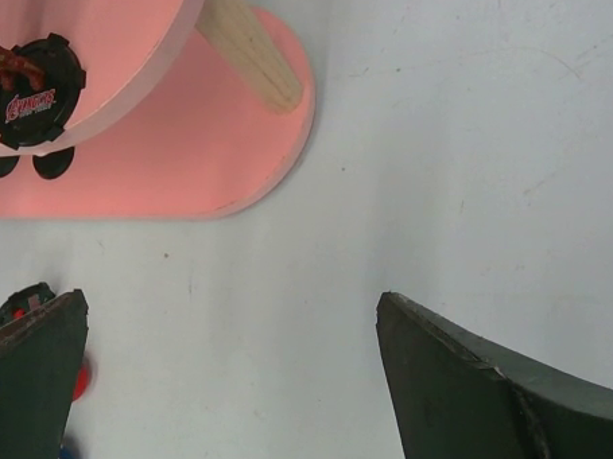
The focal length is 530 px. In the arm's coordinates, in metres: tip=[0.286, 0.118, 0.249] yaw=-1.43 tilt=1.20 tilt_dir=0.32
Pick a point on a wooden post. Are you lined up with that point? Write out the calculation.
Wooden post: at (249, 37)
Spot straight below the gripper: (383, 349)
Error right in the picture ~ -0.039 m
Error up in the picture ~ 0.169 m
Picture right, in the arm's axes = (cos(yaw), sin(yaw)) = (cos(-1.43), sin(-1.43)) = (0.140, -0.990)
Picture up, in the arm's axes = (-sin(yaw), cos(yaw)) = (0.990, 0.140)
Move = error right * picture right + error up * picture up = -0.039 * (0.140, -0.990) + 0.169 * (0.990, 0.140) = (0.162, 0.062) m
Goal = tip + move = (0.286, 0.118) + (0.162, 0.062) = (0.448, 0.180) m
Length of the move = sqrt(0.162**2 + 0.062**2) = 0.173 m
Lined up (within 0.02 m)? 0.173 >= 0.02, so no
